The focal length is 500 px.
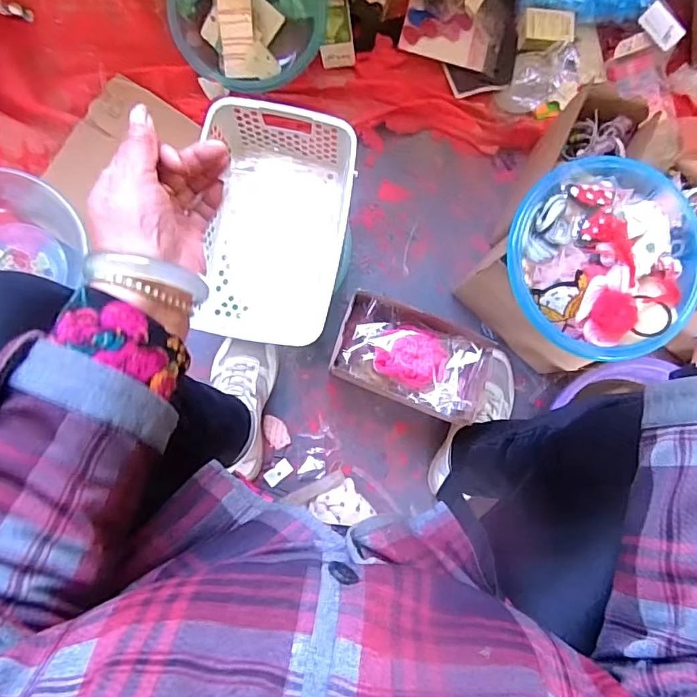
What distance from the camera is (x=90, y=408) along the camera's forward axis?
11.27 inches

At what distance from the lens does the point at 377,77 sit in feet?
2.667

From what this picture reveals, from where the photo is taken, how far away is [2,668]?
0.696 ft

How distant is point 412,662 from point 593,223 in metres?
0.503

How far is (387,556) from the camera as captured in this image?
33.8cm

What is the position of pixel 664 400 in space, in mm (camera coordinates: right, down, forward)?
(205, 34, 310)

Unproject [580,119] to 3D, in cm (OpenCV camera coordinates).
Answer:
(32.5, -31.8, 69.2)

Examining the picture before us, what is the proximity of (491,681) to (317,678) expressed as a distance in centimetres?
7.7

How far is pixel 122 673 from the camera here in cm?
19.1

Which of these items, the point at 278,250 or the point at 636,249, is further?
the point at 278,250

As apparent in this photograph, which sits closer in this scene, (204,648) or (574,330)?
(204,648)

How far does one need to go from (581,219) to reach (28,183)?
737 mm

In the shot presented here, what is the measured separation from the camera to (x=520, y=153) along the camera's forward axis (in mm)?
835

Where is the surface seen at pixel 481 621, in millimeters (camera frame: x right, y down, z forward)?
(71, 145, 254)

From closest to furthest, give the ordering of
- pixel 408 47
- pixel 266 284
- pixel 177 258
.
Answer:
pixel 177 258
pixel 266 284
pixel 408 47

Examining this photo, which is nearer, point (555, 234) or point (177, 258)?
point (177, 258)

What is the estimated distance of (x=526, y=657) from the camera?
226mm

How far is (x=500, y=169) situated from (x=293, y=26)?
40.4cm

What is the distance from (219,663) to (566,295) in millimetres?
503

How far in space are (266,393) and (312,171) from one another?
332mm

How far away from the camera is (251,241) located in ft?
2.415

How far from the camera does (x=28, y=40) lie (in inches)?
31.42

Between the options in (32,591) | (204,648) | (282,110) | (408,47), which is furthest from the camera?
(408,47)
